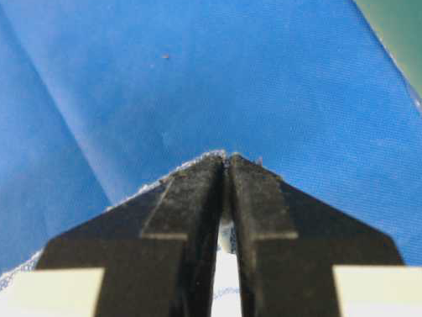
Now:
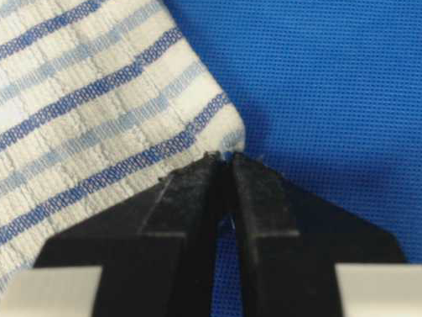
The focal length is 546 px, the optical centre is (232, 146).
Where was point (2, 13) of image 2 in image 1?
hidden
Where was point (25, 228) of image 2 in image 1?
out of view
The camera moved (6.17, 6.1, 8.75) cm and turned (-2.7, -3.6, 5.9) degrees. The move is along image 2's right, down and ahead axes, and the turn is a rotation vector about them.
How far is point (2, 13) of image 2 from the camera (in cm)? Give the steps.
Same point in image 1: hidden, so can't triangulate
Depth ≈ 18.2 cm
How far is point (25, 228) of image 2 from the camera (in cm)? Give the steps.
Same point in image 1: out of view, so can't triangulate
Depth ≈ 17.3 cm
